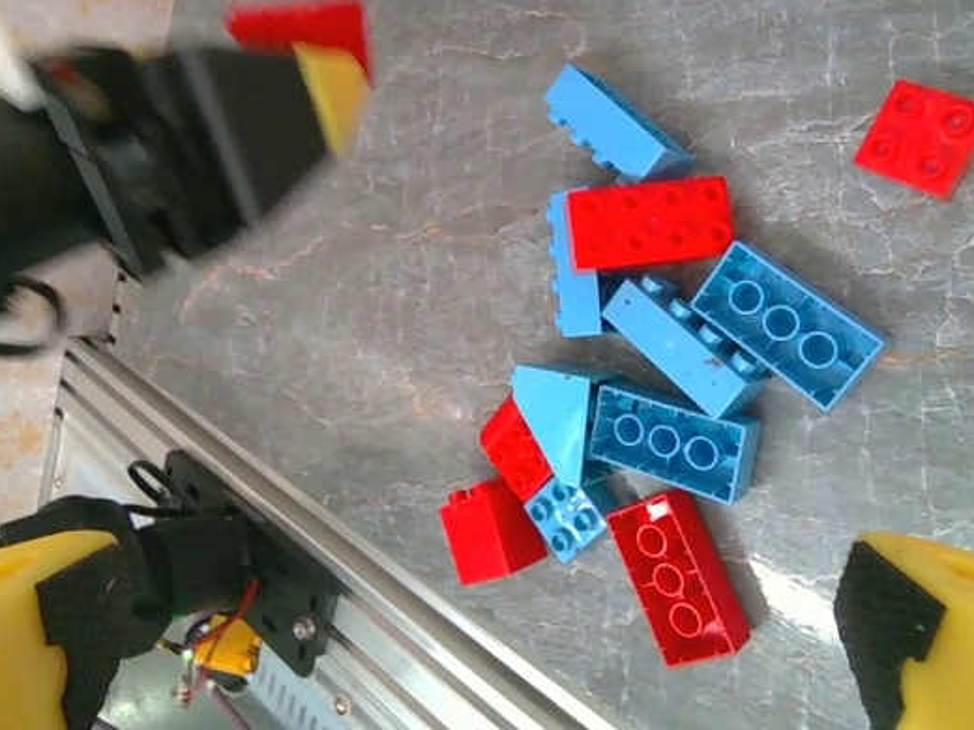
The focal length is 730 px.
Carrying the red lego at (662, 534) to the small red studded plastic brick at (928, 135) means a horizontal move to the right in the frame.
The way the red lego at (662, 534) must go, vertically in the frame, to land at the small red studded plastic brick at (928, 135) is up.
